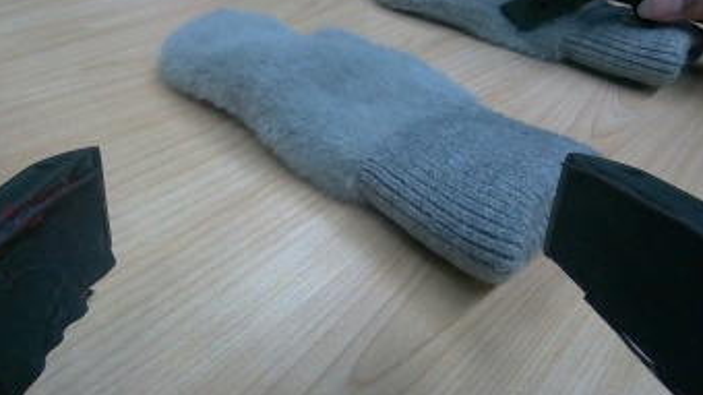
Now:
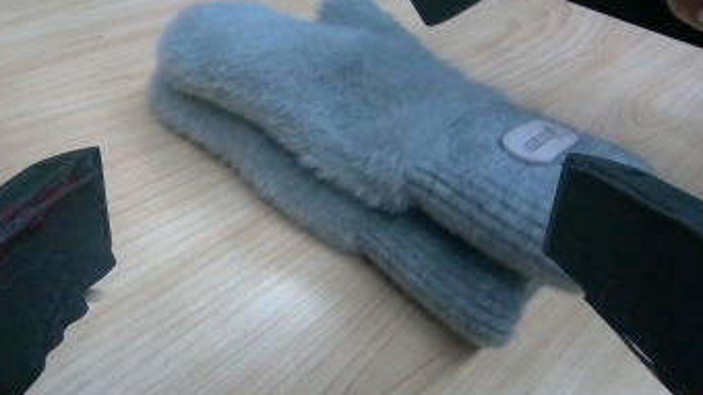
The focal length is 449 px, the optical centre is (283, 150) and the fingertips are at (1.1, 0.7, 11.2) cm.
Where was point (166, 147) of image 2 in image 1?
[154, 127]
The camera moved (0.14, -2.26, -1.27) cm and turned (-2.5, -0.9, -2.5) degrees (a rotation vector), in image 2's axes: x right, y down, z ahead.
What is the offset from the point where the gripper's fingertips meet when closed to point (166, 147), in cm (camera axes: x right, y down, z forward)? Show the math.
In image 1: (154, 127)
Lens distortion: small
Without the rotation = (154, 127) rotated by (2.5, 0.9, 2.5) degrees = (163, 102)
Parallax in y = 102 - 147 = -45 px
Pixels from centre = 102 - 150 = -48 px
Depth = (focal length * move down - pixels from centre * move ahead) / parallax = (449 * (-2.26) - (-48) * (-1.27)) / (-45) = (-1014.74 - 60.96) / (-45) = -1075.7 / (-45) = 23.9 cm
Right of the camera = (x - centre x) * depth / focal length = (166 - 283) * 23.9 / 449 = -6.2 cm
Down from the camera = (y - centre y) * depth / focal length = (147 - 150) * 23.9 / 449 = -0.2 cm
Offset = (right, down, depth) - fingertips = (-6.2, -0.2, 23.9) - (1.1, 0.7, 11.2) = (-7.3, -0.9, 12.7) cm
Is that point where the fingertips would close? no
